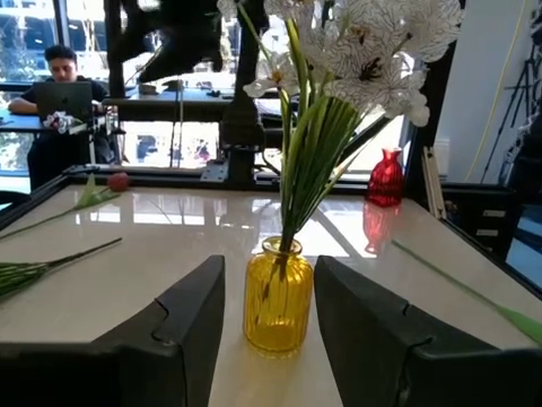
With focus locked on the yellow vase at (x=279, y=271), does the red vase at (x=385, y=187) sit in front of the focus or behind the focus?
[A] behind the focus
[B] in front of the focus
Answer:
A
If you stood beside the camera facing the same way as the lens, which side is the red vase at (x=385, y=187) on, right or left?
[A] right
[B] left
Answer:
A
In a Ken Burns effect going from the red vase at (x=385, y=187) to the yellow vase at (x=279, y=271), does the view drift left or right?
[A] right
[B] left
Answer:
B
